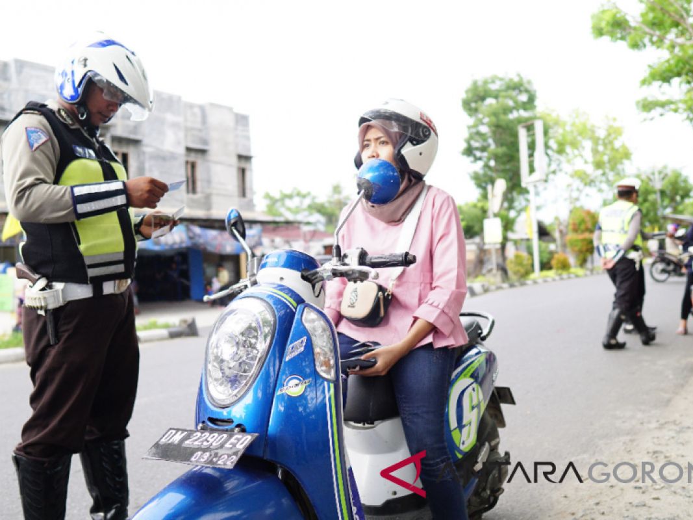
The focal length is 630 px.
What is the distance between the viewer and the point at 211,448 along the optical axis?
1.41 metres

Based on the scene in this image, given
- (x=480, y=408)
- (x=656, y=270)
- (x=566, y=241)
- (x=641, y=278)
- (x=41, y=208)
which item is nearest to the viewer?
(x=41, y=208)

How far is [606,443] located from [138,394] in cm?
394

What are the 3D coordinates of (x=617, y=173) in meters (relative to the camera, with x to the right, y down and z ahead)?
(17.01, -5.39, 39.18)

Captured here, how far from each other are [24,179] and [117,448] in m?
1.10

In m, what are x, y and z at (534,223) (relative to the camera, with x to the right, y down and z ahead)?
(7.38, -1.41, 24.55)

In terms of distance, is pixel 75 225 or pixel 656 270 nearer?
pixel 75 225

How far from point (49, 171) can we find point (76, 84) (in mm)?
341

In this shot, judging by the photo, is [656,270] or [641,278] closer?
[641,278]

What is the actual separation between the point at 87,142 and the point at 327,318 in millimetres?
1337

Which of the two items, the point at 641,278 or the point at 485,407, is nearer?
the point at 485,407

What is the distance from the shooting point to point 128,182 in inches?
85.7

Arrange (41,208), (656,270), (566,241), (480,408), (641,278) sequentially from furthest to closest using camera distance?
(566,241)
(656,270)
(641,278)
(480,408)
(41,208)

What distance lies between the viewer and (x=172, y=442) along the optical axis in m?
1.48

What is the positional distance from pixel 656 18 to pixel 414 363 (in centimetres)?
843

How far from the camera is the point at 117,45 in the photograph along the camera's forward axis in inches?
92.6

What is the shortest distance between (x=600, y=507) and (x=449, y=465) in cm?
116

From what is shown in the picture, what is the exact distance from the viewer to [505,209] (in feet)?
111

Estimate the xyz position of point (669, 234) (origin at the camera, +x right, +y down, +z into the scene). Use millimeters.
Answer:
(3760, -298, 7257)

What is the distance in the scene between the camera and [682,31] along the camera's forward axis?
8.62m

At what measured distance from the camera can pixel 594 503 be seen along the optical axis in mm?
2881

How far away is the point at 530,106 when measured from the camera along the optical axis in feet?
111

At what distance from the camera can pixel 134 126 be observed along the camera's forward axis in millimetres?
20825
